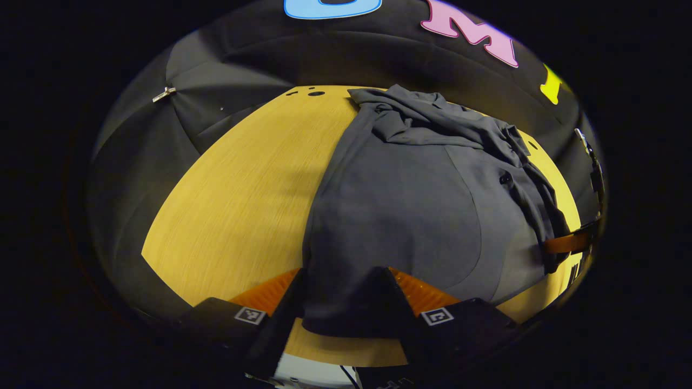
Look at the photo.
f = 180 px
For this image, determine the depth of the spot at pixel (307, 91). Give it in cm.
46.9 cm, roughly.
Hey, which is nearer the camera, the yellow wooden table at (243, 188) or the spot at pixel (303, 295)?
The spot at pixel (303, 295) is the nearer one.
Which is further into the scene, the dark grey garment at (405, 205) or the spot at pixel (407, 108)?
The spot at pixel (407, 108) sits farther back.
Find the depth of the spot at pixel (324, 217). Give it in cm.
It's about 17.3 cm away.
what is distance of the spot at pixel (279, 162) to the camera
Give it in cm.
23.5 cm or so.
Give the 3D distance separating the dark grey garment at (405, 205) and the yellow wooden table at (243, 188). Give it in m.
The distance is about 0.207 m.
